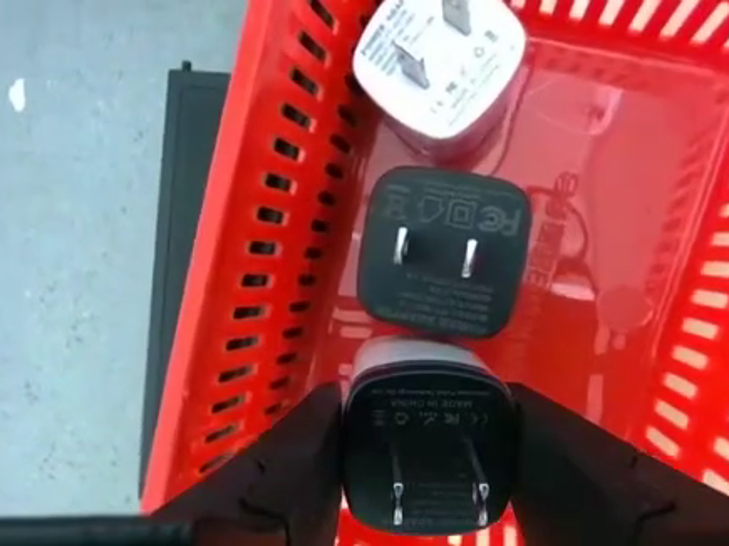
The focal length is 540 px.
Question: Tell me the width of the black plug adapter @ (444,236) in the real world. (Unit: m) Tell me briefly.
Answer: Just about 0.031 m.

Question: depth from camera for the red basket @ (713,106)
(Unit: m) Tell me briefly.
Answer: Depth: 0.127 m.

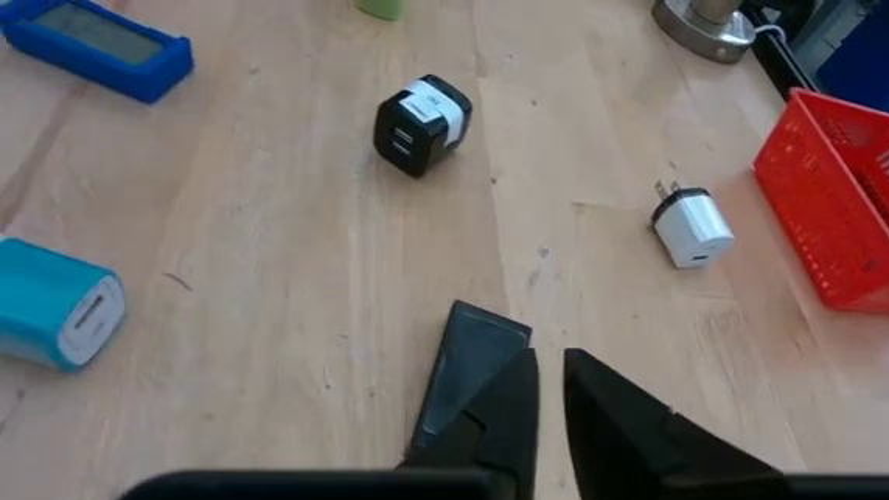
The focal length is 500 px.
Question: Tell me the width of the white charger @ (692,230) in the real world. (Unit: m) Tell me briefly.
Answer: Just about 0.033 m.

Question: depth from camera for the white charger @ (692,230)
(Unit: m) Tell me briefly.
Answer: Depth: 0.265 m.

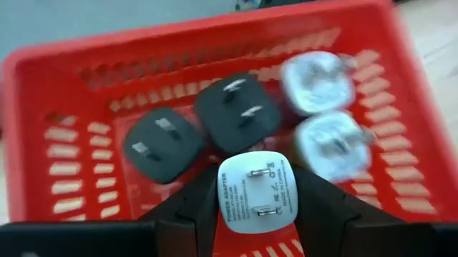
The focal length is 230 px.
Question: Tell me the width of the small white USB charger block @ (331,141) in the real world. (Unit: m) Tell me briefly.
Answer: Just about 0.031 m.

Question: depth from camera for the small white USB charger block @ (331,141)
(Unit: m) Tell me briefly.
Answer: Depth: 0.099 m.

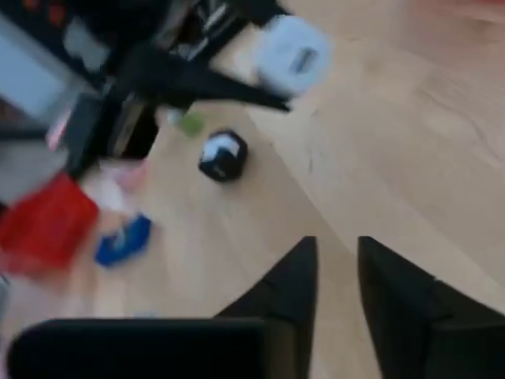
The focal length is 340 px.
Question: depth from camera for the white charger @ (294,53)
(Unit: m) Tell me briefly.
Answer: Depth: 0.148 m.

